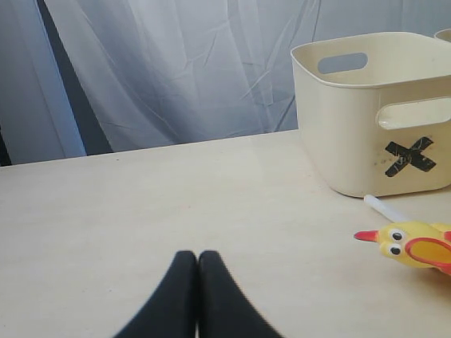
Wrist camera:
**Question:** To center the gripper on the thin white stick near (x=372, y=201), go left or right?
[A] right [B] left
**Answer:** A

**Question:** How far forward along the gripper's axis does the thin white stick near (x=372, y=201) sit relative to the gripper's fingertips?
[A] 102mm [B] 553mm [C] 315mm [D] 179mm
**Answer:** C

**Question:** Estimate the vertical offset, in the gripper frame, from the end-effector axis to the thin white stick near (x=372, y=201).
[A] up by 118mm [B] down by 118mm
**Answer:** B

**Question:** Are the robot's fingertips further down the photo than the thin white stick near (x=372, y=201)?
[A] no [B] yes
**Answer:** B

